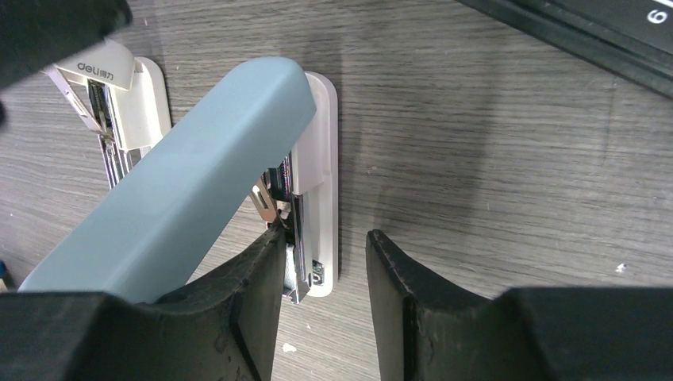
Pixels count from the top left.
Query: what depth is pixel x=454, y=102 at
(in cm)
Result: 12.2 cm
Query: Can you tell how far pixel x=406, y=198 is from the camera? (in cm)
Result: 14.2 cm
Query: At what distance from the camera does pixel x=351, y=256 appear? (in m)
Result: 0.165 m
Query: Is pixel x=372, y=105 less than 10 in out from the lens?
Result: Yes
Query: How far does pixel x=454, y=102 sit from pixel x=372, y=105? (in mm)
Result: 31 mm
